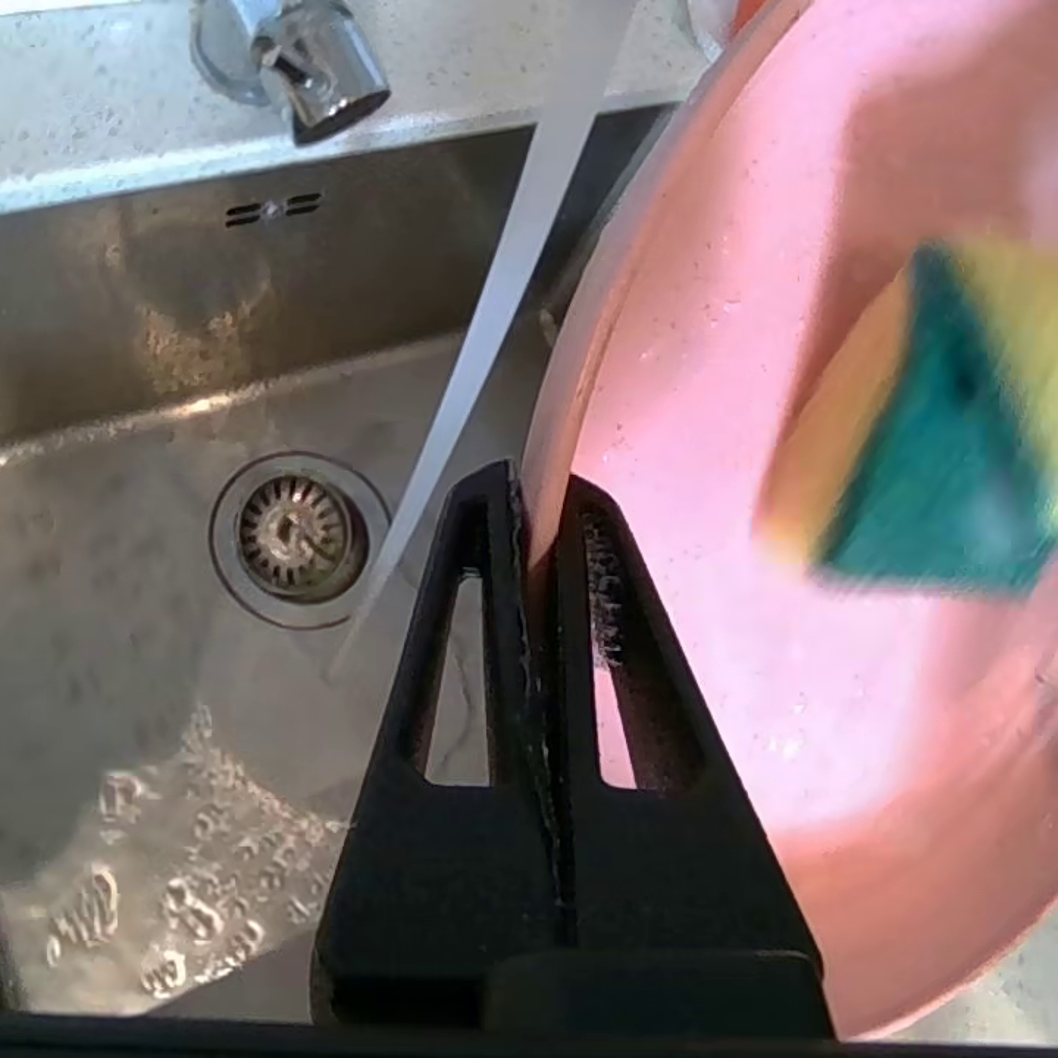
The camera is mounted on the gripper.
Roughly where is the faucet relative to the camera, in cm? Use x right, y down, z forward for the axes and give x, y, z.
(-5.7, -19.4, 37.5)
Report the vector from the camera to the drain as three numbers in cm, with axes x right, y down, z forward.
(-8.1, -1.4, 62.4)
